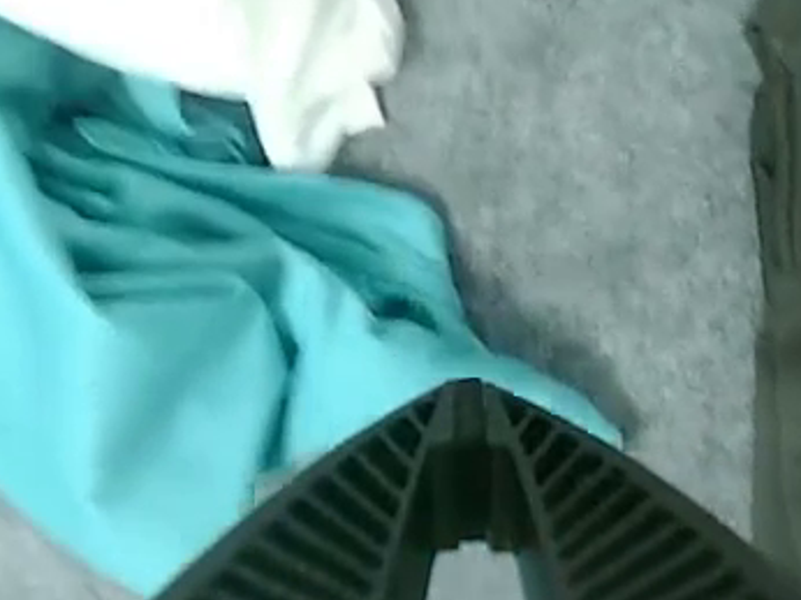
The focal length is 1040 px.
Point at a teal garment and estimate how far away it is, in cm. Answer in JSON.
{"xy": [130, 316], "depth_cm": 23.3}
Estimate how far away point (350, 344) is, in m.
0.25
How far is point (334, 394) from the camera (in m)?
0.25
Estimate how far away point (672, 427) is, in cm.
27.5
